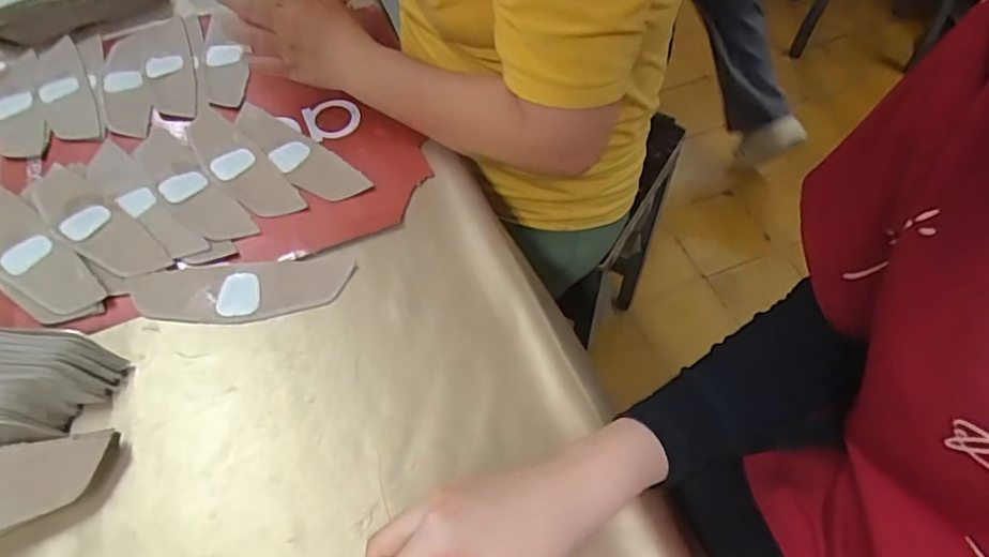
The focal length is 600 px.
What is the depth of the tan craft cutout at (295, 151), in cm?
58.4
